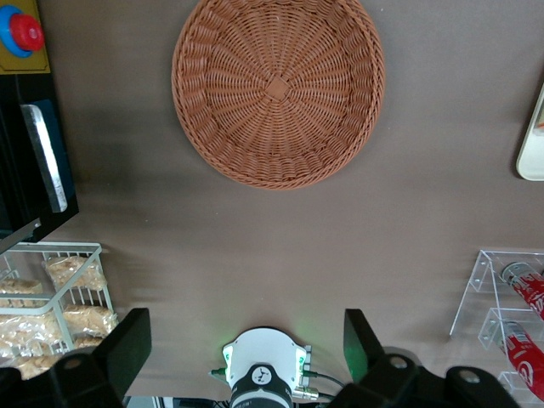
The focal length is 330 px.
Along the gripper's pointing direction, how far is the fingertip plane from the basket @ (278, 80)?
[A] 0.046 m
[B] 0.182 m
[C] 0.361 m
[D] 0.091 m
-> C
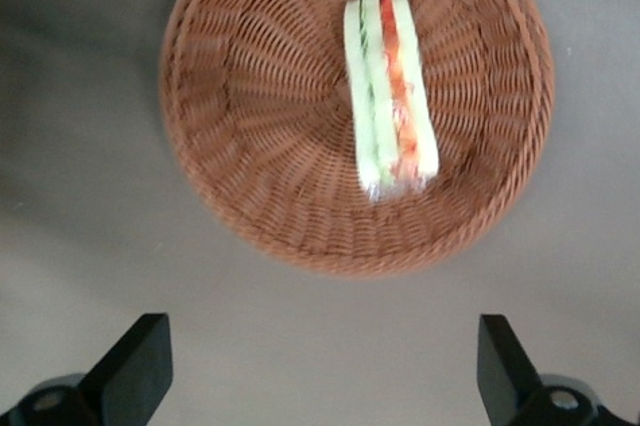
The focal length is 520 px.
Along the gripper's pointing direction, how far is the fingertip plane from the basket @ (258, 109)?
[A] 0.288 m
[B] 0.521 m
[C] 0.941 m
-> A
